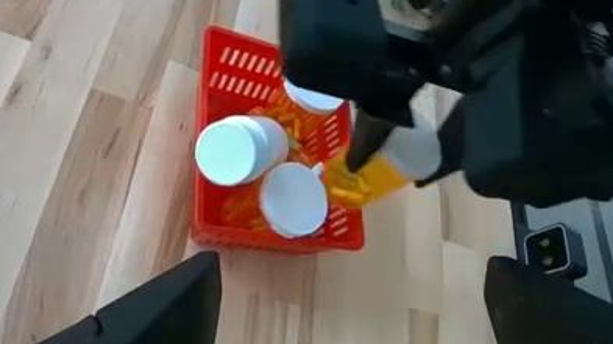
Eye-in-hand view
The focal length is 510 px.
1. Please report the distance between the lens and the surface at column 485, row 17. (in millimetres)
203 mm
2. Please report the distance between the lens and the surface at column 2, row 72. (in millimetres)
330 mm
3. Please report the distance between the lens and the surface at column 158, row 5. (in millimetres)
415 mm
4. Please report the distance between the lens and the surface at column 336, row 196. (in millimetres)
320 mm
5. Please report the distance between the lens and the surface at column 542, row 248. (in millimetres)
462 mm
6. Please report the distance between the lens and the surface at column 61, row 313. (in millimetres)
283 mm
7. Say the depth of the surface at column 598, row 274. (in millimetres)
1992 mm
